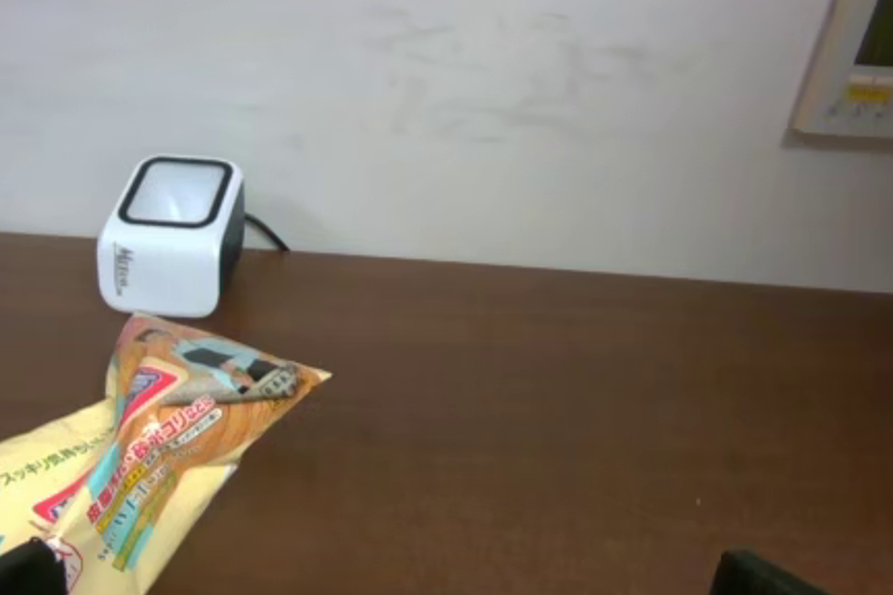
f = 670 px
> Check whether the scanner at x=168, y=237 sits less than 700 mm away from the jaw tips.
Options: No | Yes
Yes
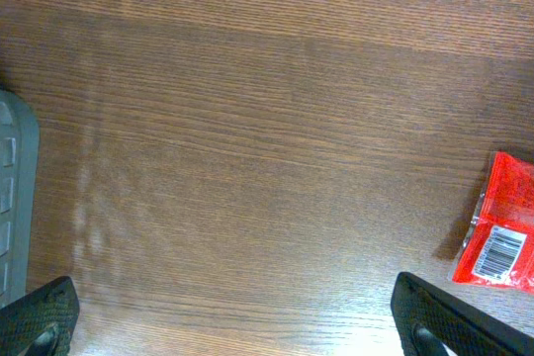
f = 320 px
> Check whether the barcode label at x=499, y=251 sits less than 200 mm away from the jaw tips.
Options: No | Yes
No
